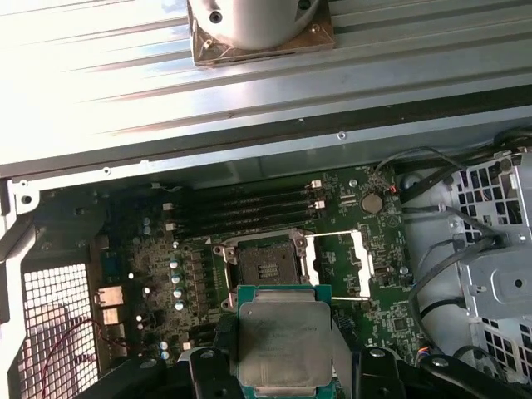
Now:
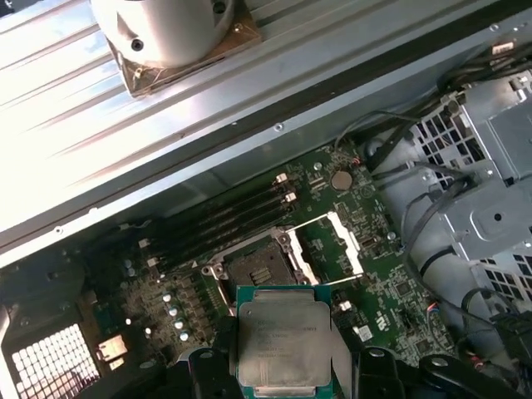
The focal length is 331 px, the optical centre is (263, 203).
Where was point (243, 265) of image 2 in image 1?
[254, 256]
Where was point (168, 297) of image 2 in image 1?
[174, 264]
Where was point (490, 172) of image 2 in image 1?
[522, 238]
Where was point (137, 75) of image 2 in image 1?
[206, 45]
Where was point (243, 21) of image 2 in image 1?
[322, 23]
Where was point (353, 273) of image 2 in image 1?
[359, 295]
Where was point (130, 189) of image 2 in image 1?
[185, 152]
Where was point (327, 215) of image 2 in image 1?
[350, 232]
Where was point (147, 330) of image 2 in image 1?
[146, 289]
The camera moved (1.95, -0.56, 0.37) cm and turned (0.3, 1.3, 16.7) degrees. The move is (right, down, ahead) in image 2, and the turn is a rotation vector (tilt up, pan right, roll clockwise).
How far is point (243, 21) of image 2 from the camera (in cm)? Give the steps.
Same point in image 1: (322, 23)
Lens distortion: small
Without the rotation = (322, 23) rotated by (-0.3, -1.3, -16.7) degrees = (261, 17)
Parallax in x = 261 - 243 = 18 px
Pixels from centre = 261 - 263 = -2 px
Depth = (focal length * move right - pixels from centre * move ahead) / parallax = (331 * 1.95 - (-2) * 0.37) / 18 = (645.45 - (-0.74)) / 18 = 646.19 / 18 = 35.9 cm
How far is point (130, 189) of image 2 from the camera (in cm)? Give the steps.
Same point in image 1: (185, 152)
Lens distortion: small
Without the rotation = (185, 152) rotated by (-0.3, -1.3, -16.7) degrees = (166, 179)
Parallax in x = 166 - 130 = 36 px
Pixels from centre = 166 - 263 = -97 px
Depth = (focal length * move right - pixels from centre * move ahead) / parallax = (331 * 1.95 - (-97) * 0.37) / 36 = (645.45 - (-35.89)) / 36 = 681.34 / 36 = 18.9 cm
